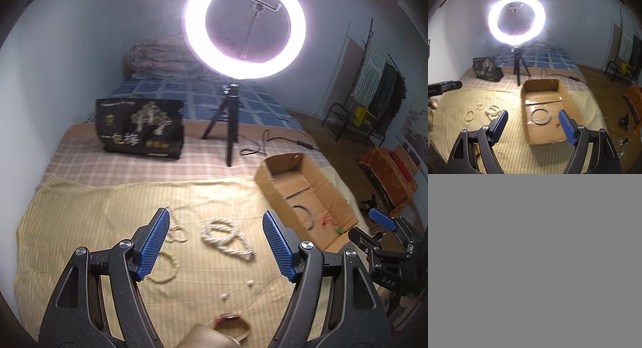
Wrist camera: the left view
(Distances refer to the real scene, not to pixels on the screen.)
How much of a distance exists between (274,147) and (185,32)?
1.394ft

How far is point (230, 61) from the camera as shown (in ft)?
0.93

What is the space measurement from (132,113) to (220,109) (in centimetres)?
21.9

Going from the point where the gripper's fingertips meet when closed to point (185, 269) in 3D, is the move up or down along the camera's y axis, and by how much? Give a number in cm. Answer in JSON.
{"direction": "down", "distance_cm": 12.8}

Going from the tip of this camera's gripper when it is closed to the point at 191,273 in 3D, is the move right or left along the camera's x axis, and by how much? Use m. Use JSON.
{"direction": "left", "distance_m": 0.038}

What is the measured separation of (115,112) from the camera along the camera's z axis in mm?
325

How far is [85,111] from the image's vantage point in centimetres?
50.0

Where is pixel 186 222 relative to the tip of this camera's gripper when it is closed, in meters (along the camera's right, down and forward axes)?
(-0.052, 0.064, 0.162)

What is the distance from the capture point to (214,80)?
1.00 meters

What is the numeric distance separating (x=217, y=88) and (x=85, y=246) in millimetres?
973

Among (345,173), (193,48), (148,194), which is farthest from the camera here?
(345,173)

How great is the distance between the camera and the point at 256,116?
705 millimetres

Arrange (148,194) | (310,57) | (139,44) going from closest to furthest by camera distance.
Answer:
(148,194) → (139,44) → (310,57)

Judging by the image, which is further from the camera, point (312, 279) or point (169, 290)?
point (169, 290)

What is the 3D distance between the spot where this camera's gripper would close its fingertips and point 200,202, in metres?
0.20

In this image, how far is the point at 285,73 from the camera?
1.46m

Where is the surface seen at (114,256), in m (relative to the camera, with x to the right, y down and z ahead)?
(-0.049, 0.043, 0.061)

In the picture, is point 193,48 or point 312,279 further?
point 193,48

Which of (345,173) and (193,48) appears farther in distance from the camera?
(345,173)

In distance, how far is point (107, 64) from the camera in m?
0.58

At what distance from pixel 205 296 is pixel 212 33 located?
17.92 inches

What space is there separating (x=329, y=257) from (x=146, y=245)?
0.324 ft

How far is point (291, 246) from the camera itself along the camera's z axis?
0.07 meters

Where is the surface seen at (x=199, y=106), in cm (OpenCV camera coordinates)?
(-6.5, -27.0, 67.9)

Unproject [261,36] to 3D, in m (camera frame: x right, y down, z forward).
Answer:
(0.096, -0.274, 0.248)

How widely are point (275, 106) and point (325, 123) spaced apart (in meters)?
1.31

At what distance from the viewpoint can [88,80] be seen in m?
0.45
